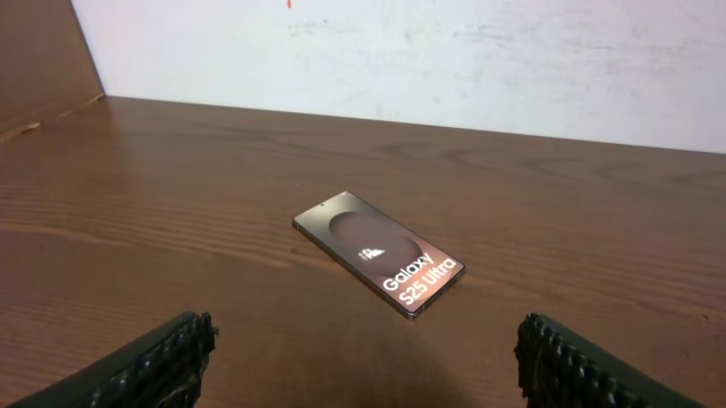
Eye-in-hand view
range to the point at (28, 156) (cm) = 46.5
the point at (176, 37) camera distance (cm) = 57.3
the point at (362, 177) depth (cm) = 46.2
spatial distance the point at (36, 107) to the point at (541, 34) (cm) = 73.1
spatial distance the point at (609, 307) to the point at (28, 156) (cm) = 67.3
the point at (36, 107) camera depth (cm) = 53.2
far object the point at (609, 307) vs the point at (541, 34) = point at (541, 34)
